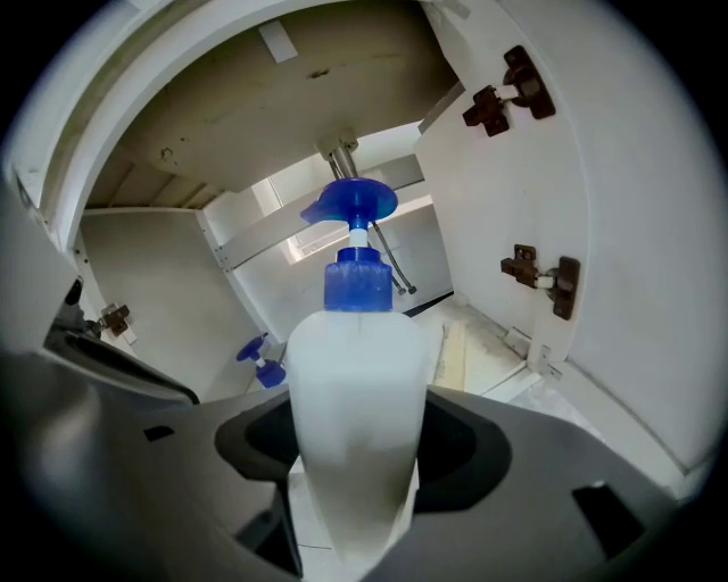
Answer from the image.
Prompt: Is the distance from the camera to point (294, 277) greater than the distance to the white pump bottle seen at (361, 376)?
1) No
2) Yes
Response: 2

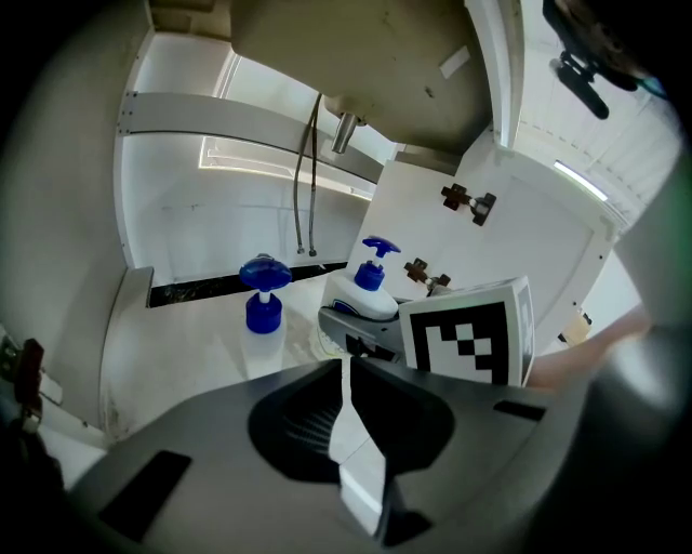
Prompt: Is the distance from the camera to point (239, 235) greater than the distance to point (396, 324)?
1) Yes
2) No
Response: 1

